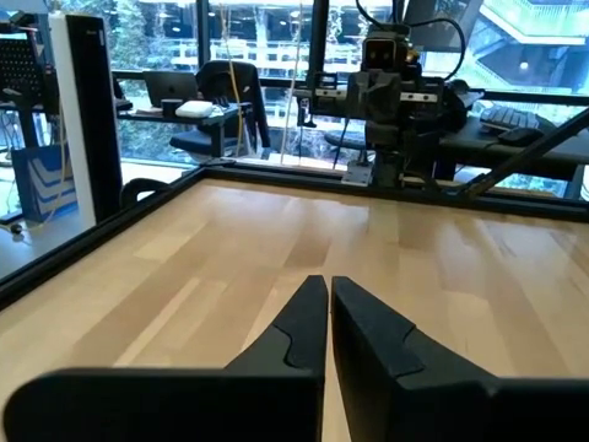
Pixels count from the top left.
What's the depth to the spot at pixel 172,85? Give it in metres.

2.34 meters

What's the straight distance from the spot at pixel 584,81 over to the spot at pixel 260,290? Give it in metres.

3.79 meters

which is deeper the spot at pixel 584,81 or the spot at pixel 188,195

the spot at pixel 584,81

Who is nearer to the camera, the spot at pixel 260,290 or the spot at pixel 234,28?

the spot at pixel 260,290

